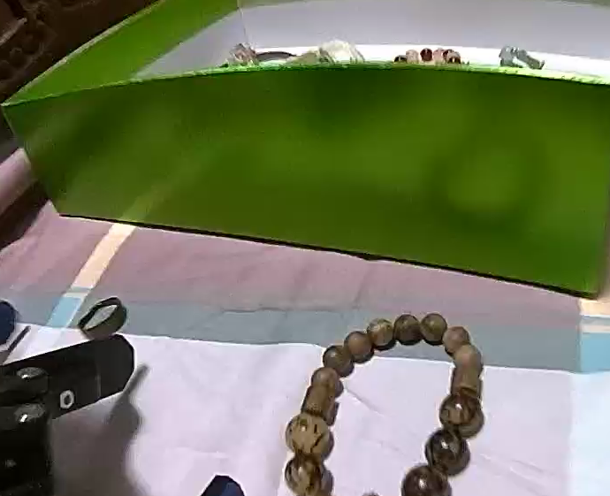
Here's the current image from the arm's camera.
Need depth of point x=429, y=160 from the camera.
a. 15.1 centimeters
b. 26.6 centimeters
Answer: a.
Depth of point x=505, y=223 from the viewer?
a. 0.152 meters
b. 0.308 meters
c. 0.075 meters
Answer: a.
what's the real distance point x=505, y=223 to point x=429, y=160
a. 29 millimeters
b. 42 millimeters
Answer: a.
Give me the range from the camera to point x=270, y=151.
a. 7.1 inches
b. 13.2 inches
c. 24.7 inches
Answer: a.
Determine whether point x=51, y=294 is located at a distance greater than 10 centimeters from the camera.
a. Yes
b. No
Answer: a.
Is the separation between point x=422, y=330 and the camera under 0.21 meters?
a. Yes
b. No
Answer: a.
